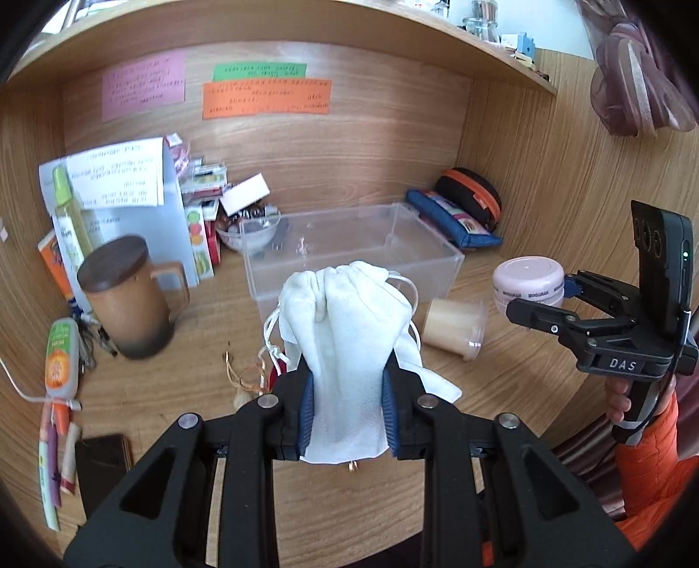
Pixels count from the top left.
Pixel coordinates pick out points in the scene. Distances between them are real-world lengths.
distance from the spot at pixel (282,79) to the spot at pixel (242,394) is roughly 433 mm
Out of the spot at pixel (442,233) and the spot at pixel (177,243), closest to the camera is the spot at pixel (177,243).
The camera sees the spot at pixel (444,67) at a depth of 385 mm.
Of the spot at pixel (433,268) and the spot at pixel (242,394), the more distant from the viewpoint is the spot at pixel (433,268).
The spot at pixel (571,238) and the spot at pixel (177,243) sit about 606 mm from each other.
